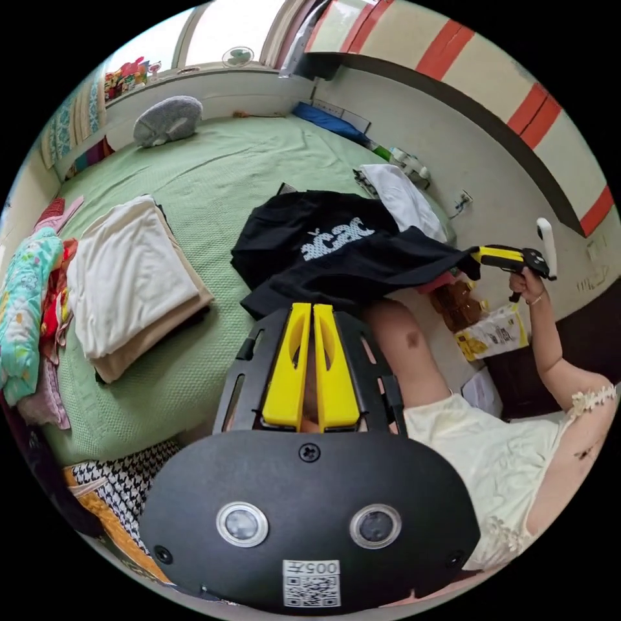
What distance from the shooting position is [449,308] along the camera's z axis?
120.7cm

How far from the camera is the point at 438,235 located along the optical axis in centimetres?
62.0

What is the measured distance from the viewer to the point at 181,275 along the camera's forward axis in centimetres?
30.1

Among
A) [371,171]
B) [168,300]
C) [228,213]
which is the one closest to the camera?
[168,300]

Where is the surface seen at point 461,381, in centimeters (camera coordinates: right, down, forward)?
(121.6, 54.5, 113.5)

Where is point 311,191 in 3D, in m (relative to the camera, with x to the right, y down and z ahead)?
(-0.006, -0.376, 0.483)

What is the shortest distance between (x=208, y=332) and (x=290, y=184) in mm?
564

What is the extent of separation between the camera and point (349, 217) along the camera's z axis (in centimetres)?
53.9

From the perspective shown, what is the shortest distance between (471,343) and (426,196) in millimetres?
1190

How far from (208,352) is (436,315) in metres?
1.529

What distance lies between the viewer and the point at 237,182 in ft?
1.619

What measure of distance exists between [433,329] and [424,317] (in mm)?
121

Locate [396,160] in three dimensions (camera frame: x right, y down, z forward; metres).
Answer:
(0.510, -0.944, 0.798)

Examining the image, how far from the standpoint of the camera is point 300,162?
0.634 m

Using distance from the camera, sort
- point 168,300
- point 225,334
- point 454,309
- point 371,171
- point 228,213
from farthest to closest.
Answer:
point 454,309, point 371,171, point 228,213, point 225,334, point 168,300

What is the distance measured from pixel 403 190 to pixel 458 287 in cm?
93.5

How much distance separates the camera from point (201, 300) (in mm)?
323

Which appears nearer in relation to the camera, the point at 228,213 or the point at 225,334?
the point at 225,334

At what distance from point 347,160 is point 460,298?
1225 millimetres

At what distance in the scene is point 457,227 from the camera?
36.87 inches

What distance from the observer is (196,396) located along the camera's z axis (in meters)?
0.304

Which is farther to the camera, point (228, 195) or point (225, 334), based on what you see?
point (228, 195)

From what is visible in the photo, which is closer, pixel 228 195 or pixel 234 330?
pixel 234 330
